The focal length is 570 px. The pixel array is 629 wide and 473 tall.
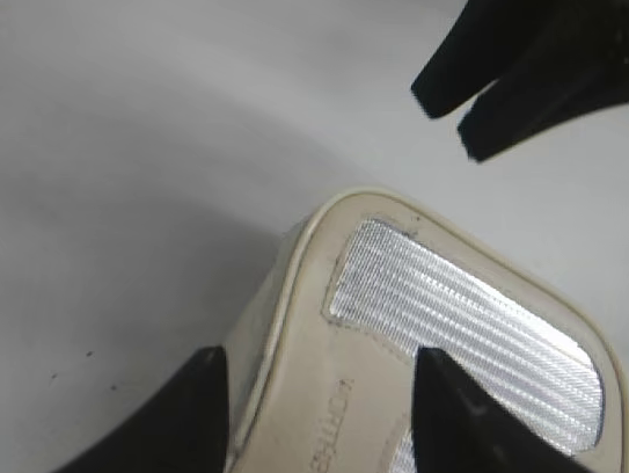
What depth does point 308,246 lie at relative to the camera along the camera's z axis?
23.2 centimetres

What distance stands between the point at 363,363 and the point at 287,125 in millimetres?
253

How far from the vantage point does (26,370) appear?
0.320 meters

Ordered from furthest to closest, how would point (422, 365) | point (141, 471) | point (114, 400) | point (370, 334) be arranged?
point (114, 400) → point (370, 334) → point (422, 365) → point (141, 471)

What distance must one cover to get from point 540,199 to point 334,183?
6.58 inches

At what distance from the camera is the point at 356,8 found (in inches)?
19.46

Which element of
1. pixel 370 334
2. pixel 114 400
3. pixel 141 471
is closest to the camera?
pixel 141 471

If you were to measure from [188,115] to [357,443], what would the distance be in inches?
11.28

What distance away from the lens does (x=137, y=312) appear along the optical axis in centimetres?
34.6

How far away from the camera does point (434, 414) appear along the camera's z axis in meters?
0.102

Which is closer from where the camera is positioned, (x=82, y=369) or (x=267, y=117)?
(x=82, y=369)

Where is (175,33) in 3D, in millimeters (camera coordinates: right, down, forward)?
(-108, -158, 443)

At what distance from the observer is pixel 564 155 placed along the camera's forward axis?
1.562 feet

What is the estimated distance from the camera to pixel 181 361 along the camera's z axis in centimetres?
33.9

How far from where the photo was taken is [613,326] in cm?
41.6

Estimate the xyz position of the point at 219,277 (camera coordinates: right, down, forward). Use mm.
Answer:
(-61, 26, 366)

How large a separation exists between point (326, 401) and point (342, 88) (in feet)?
1.009

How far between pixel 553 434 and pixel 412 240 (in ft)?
0.302

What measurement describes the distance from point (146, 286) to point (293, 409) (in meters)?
0.186

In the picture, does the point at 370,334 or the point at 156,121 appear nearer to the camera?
the point at 370,334

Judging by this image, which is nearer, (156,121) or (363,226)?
(363,226)

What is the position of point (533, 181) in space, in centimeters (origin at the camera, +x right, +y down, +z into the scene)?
(17.4, -4.4, 45.8)

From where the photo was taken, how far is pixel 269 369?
202mm
